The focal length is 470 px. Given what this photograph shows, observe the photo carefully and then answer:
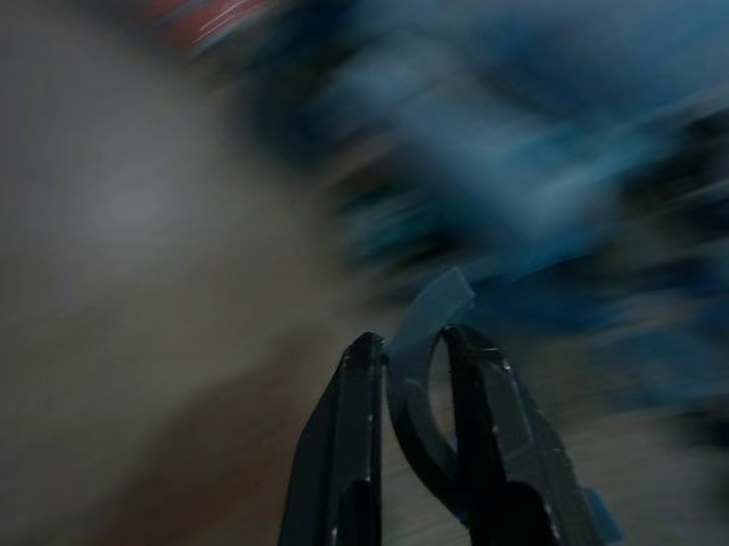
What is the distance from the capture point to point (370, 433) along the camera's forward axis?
72 mm

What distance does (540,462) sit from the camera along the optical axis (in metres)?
0.068

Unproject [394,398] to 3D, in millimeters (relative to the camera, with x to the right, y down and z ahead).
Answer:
(5, 24, 93)

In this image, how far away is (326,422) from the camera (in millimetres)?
75

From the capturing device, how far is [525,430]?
0.072 metres

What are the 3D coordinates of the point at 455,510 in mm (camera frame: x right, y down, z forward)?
(15, 42, 84)

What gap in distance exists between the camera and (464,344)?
0.092 metres

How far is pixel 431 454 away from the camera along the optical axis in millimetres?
85

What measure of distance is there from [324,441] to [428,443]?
0.078ft

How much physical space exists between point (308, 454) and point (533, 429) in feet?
0.117

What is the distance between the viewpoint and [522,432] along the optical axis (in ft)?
0.235

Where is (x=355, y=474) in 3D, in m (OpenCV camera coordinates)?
(-0.002, 0.028, 0.066)

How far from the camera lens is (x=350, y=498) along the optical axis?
0.065 metres

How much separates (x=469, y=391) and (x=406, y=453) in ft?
0.062

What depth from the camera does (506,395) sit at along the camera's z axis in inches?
3.07

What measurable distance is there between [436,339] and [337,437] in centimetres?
3.8
